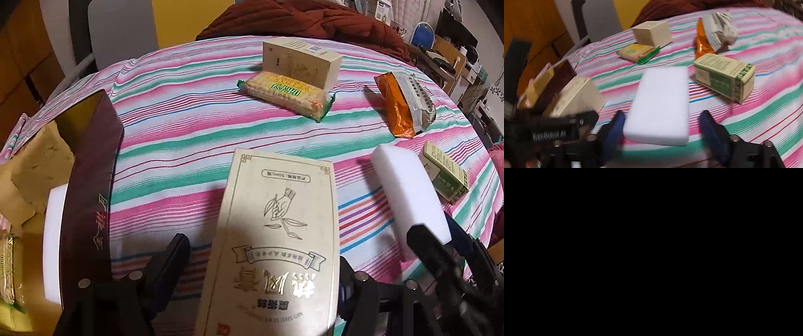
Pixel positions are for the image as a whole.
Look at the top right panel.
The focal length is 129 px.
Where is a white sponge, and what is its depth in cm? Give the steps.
Position in the image: (662, 104)
Endpoints: (630, 106), (689, 106)
Span in pixels = 689 - 630 = 59 px
Physical span ~ 5.9 cm
Depth = focal length * physical span / span in pixels = 129 * 5.9 / 59 = 12.9 cm
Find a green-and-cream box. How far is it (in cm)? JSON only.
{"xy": [725, 79], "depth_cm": 11.7}
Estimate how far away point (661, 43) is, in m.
0.275
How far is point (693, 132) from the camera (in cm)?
11.1
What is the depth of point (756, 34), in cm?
21.9
